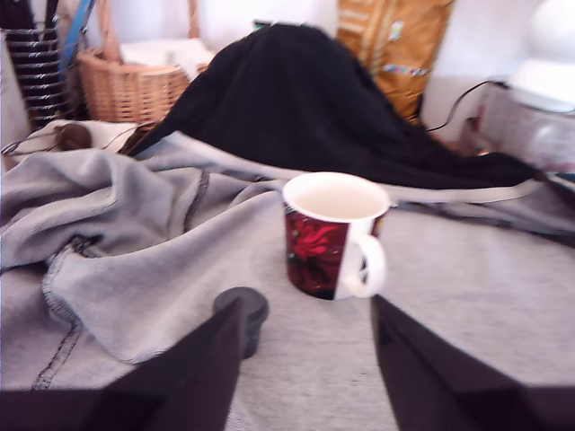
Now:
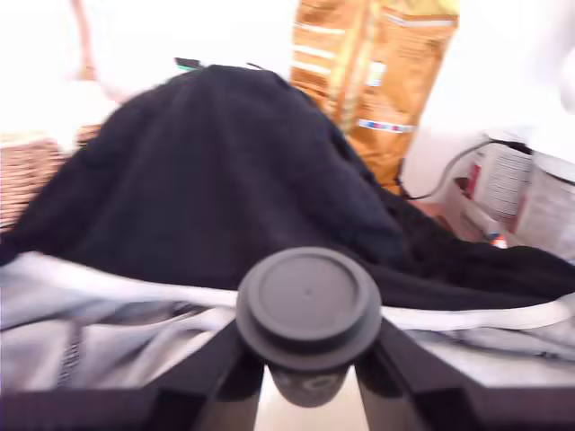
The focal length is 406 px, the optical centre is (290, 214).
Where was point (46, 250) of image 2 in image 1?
[185, 132]
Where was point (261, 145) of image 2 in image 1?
[311, 74]
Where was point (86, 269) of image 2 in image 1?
[206, 145]
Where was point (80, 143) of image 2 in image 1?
[199, 70]
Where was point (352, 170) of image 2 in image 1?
[372, 95]
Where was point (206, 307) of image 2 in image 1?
[272, 179]
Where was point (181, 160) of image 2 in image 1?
[260, 83]
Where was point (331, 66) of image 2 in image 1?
[364, 25]
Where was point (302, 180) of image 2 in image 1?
[337, 100]
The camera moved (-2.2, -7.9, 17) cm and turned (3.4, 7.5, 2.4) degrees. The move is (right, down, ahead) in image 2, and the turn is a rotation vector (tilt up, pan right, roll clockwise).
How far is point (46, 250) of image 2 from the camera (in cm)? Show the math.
Match in image 1: (185, 132)
Lens distortion: small
Corrected for the turn = (185, 132) rotated by (-3.4, -7.5, -2.4) degrees = (124, 160)
Parallax in y = 160 - 250 = -90 px
Pixels from centre = 160 - 214 = -54 px
Depth = (focal length × move down - pixels from centre × move ahead) / parallax = (406 × (-7.9) - (-54) × 17) / (-90) = (-3207.4 - (-918)) / (-90) = -2289.4 / (-90) = 25.4 cm
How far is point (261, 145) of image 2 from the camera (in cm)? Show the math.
Match in image 1: (311, 74)
Lens distortion: small
Corrected for the turn = (311, 74) rotated by (-3.4, -7.5, -2.4) degrees = (253, 100)
Parallax in y = 100 - 145 = -45 px
Pixels from centre = 100 - 214 = -114 px
Depth = (focal length × move down - pixels from centre × move ahead) / parallax = (406 × (-7.9) - (-114) × 17) / (-45) = (-3207.4 - (-1938)) / (-45) = -1269.4 / (-45) = 28.2 cm
